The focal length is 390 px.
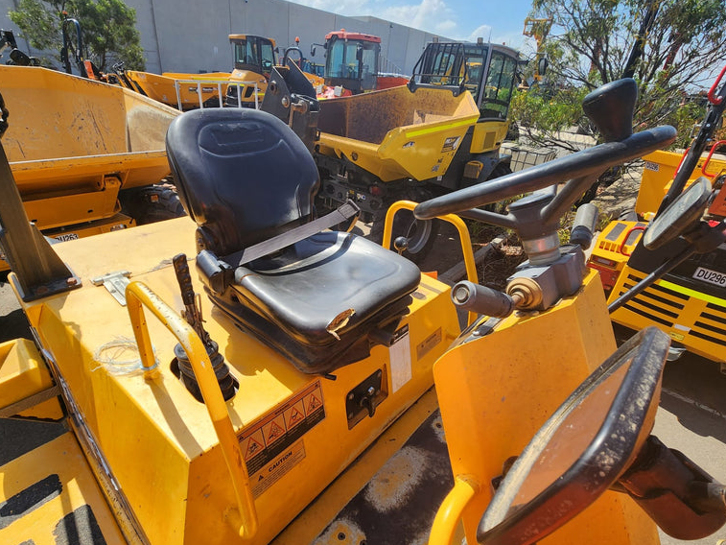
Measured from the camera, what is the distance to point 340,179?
5.49m

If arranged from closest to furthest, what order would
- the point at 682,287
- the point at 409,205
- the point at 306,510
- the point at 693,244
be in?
the point at 693,244 → the point at 306,510 → the point at 409,205 → the point at 682,287

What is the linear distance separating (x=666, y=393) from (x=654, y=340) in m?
3.46

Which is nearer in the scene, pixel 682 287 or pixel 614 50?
pixel 682 287

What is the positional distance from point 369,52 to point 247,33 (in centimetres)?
1922

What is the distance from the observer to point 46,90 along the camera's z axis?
4357mm

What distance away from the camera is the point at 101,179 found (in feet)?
10.8

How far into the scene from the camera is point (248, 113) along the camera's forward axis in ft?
6.66

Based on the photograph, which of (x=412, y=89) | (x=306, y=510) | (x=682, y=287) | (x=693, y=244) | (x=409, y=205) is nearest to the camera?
(x=693, y=244)

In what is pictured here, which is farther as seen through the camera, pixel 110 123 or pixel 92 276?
pixel 110 123

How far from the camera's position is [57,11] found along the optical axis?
16465 mm

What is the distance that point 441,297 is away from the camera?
88.1 inches

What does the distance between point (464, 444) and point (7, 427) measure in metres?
3.15

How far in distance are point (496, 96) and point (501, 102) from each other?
130mm

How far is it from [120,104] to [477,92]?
5.20 meters

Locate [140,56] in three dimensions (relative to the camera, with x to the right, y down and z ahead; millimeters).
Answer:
(-10391, -10072, 18042)

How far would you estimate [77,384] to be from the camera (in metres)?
1.59

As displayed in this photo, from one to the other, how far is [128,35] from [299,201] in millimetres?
21132

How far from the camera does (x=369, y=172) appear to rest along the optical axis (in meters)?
4.93

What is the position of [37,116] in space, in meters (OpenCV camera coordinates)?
(-3.68, -1.76, 4.33)

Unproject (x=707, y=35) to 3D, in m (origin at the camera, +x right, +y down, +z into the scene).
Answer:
(5.14, -3.54, 6.09)

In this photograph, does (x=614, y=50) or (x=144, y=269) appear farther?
(x=614, y=50)

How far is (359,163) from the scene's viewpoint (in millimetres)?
4833
